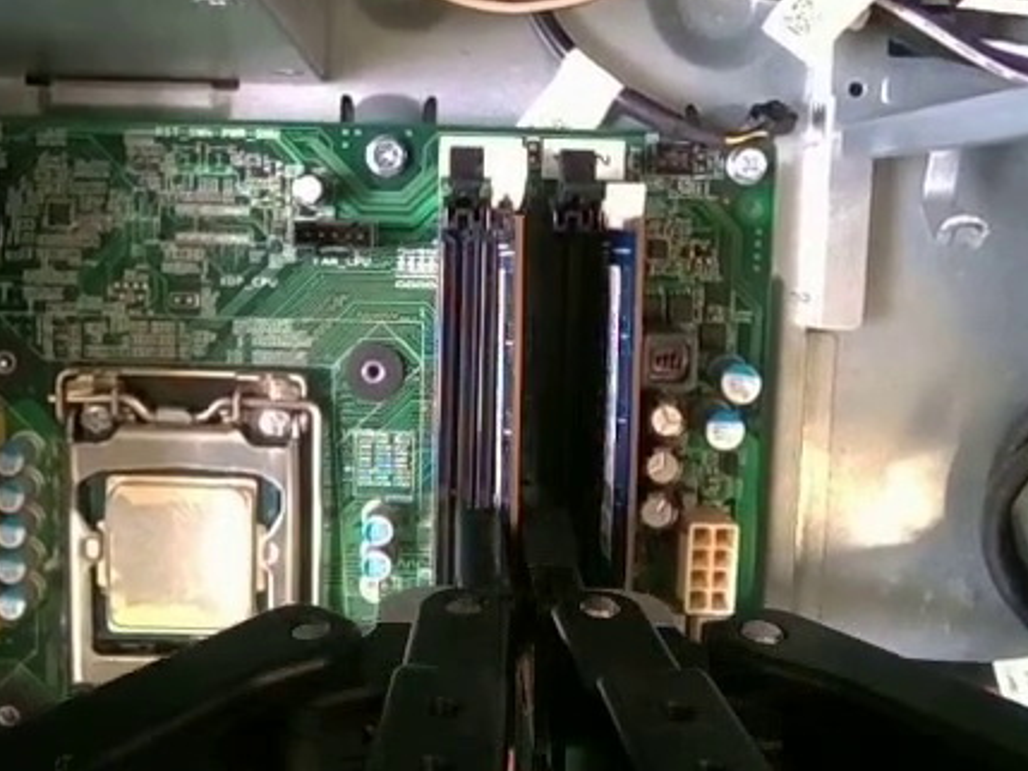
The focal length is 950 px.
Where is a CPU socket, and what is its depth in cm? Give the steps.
Position in the image: (195, 465)
Opposite edges: (70, 527), (319, 513)
Span in pixels = sqrt((319 - 70)**2 + (527 - 513)**2) = 249 px
Actual span ~ 5.0 cm
Distance = focal length * actual span / span in pixels = 950 * 5.0 / 249 = 19.1 cm
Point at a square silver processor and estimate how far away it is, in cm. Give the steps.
Position in the image: (180, 532)
Opposite edges: (104, 555), (257, 555)
Span in pixels = 257 - 104 = 153 px
Actual span ~ 3.1 cm
Distance = focal length * actual span / span in pixels = 950 * 3.1 / 153 = 19.2 cm
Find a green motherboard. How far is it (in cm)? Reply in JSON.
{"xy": [51, 396], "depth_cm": 19.1}
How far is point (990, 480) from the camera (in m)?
0.21
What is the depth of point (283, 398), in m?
0.19
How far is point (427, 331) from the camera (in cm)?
19.2
